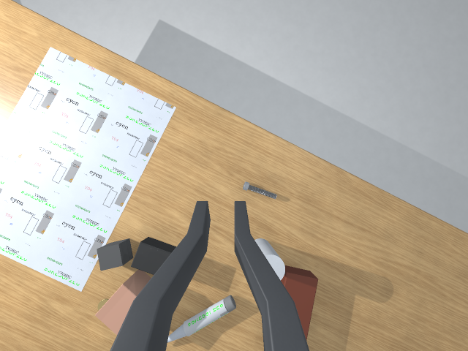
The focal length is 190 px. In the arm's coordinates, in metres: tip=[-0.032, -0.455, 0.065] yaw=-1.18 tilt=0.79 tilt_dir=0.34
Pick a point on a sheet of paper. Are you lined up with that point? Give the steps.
Sheet of paper: pixel (72, 164)
Going straight down, the gripper lands at: (224, 198)
Error right in the picture ≈ -0.222 m
Error up in the picture ≈ 0.050 m
Picture right, in the arm's axes = (cos(yaw), sin(yaw)) = (cos(-1.18), sin(-1.18)) = (0.381, -0.925)
Picture up, in the arm's axes = (-sin(yaw), cos(yaw)) = (0.925, 0.381)
Move = error right × picture right + error up × picture up = -0.222 × (0.381, -0.925) + 0.050 × (0.925, 0.381) = (-0.038, 0.224) m
Goal = tip + move = (-0.032, -0.455) + (-0.038, 0.224) = (-0.070, -0.231) m
Distance to move = √((-0.038)² + 0.224²) = 0.227 m
Lined up (within 0.02 m)? 0.227 ≥ 0.02, so no
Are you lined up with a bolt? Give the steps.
Bolt: pixel (258, 190)
Going straight down, the gripper lands at: (224, 198)
Error right in the picture ≈ 0.049 m
Error up in the picture ≈ 0.012 m
Picture right, in the arm's axes = (cos(yaw), sin(yaw)) = (cos(-1.18), sin(-1.18)) = (0.381, -0.925)
Picture up, in the arm's axes = (-sin(yaw), cos(yaw)) = (0.925, 0.381)
Move = error right × picture right + error up × picture up = 0.049 × (0.381, -0.925) + 0.012 × (0.925, 0.381) = (0.030, -0.041) m
Goal = tip + move = (-0.032, -0.455) + (0.030, -0.041) = (-0.002, -0.496) m
Distance to move = √(0.030² + (-0.041)²) = 0.051 m
Lined up (within 0.02 m)? 0.051 ≥ 0.02, so no
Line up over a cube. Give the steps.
Cube: pixel (115, 254)
Going straight down, the gripper lands at: (224, 198)
Error right in the picture ≈ -0.140 m
Error up in the picture ≈ -0.070 m
Picture right, in the arm's axes = (cos(yaw), sin(yaw)) = (cos(-1.18), sin(-1.18)) = (0.381, -0.925)
Picture up, in the arm's axes = (-sin(yaw), cos(yaw)) = (0.925, 0.381)
Move = error right × picture right + error up × picture up = -0.140 × (0.381, -0.925) + (-0.070) × (0.925, 0.381) = (-0.118, 0.103) m
Goal = tip + move = (-0.032, -0.455) + (-0.118, 0.103) = (-0.150, -0.352) m
Distance to move = √((-0.118)² + 0.103²) = 0.157 m
Already lined up (within 0.02 m)? 0.157 ≥ 0.02, so no
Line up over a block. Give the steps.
Block: pixel (151, 255)
Going straight down, the gripper lands at: (224, 198)
Error right in the picture ≈ -0.094 m
Error up in the picture ≈ -0.071 m
Picture right, in the arm's axes = (cos(yaw), sin(yaw)) = (cos(-1.18), sin(-1.18)) = (0.381, -0.925)
Picture up, in the arm's axes = (-sin(yaw), cos(yaw)) = (0.925, 0.381)
Move = error right × picture right + error up × picture up = -0.094 × (0.381, -0.925) + (-0.071) × (0.925, 0.381) = (-0.101, 0.060) m
Goal = tip + move = (-0.032, -0.455) + (-0.101, 0.060) = (-0.133, -0.395) m
Distance to move = √((-0.101)² + 0.060²) = 0.117 m
Already lined up (within 0.02 m)? 0.117 ≥ 0.02, so no
